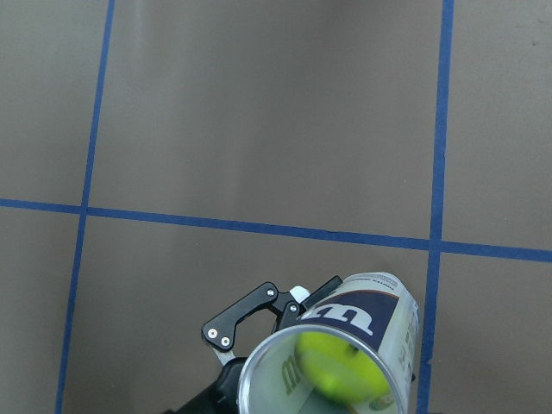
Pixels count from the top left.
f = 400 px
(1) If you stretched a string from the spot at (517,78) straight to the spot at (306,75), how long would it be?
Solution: 7.7 in
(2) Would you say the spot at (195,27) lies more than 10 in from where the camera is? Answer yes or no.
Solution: yes
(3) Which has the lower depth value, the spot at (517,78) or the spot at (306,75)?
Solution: the spot at (517,78)
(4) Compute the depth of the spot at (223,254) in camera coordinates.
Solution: 16.8 in
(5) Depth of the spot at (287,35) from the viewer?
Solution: 16.8 in
